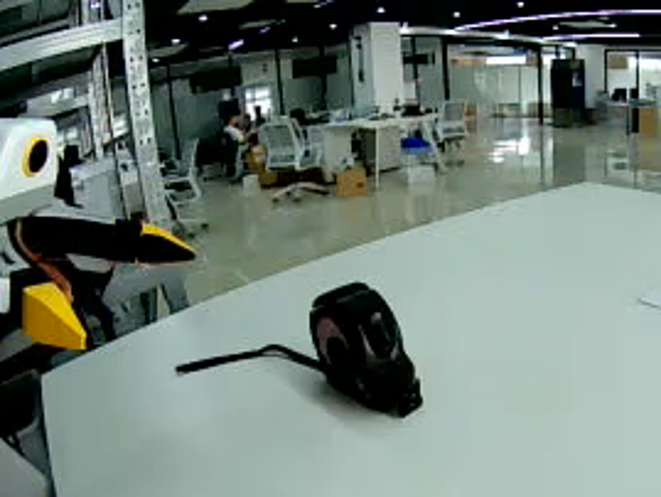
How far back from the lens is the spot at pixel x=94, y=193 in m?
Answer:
1.26 m.
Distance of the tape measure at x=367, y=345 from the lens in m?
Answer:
0.37 m.
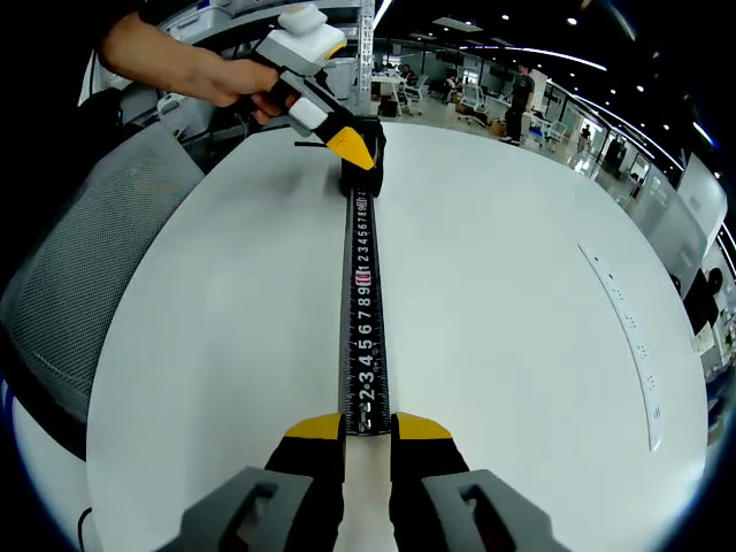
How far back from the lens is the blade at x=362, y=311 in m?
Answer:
0.15 m.
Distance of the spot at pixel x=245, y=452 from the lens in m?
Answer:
0.11 m.
